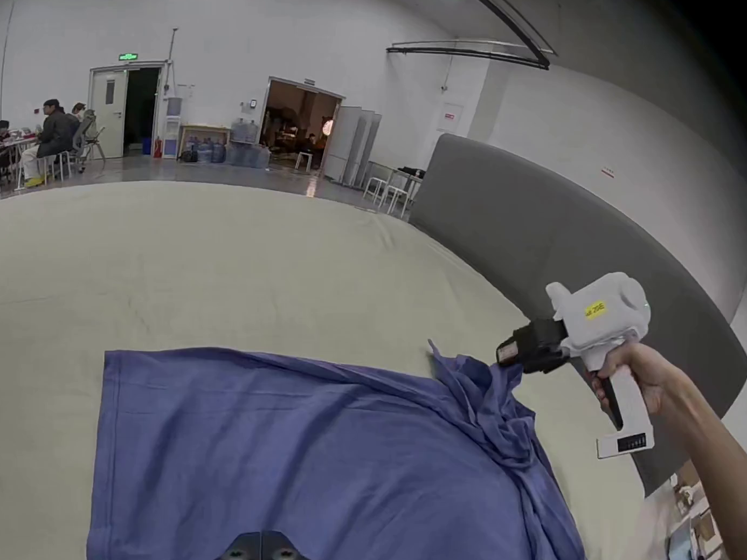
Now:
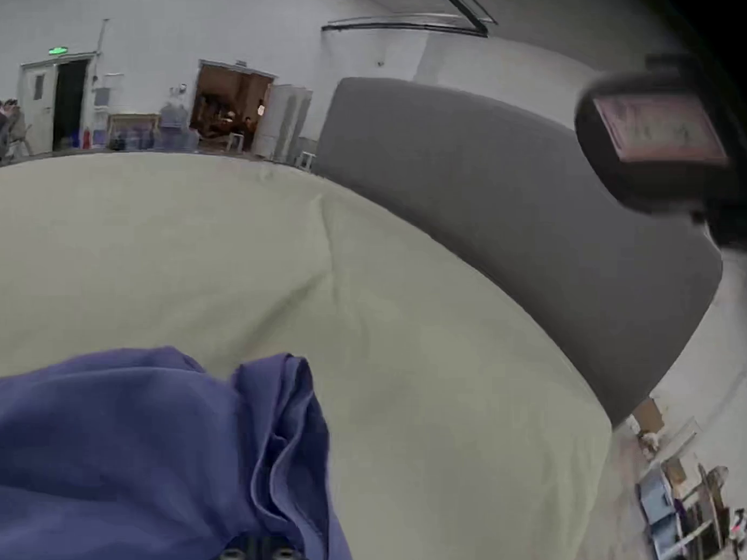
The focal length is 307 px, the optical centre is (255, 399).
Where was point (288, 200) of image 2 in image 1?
[433, 286]
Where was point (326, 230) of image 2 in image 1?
[475, 333]
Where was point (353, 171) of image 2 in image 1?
[458, 235]
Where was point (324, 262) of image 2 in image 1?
hidden
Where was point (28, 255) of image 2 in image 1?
[296, 355]
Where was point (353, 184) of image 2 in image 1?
[457, 248]
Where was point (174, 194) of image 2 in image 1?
[357, 278]
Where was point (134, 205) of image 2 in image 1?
[338, 293]
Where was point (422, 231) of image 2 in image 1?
[520, 309]
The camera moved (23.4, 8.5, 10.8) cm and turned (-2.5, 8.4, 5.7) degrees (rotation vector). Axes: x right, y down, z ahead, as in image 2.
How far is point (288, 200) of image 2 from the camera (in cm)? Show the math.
In image 1: (433, 286)
Lens distortion: too large to triangulate
Depth by eye ≈ 56.4 cm
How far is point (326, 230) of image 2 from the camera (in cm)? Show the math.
In image 1: (475, 333)
Lens distortion: too large to triangulate
Depth by eye ≈ 46.0 cm
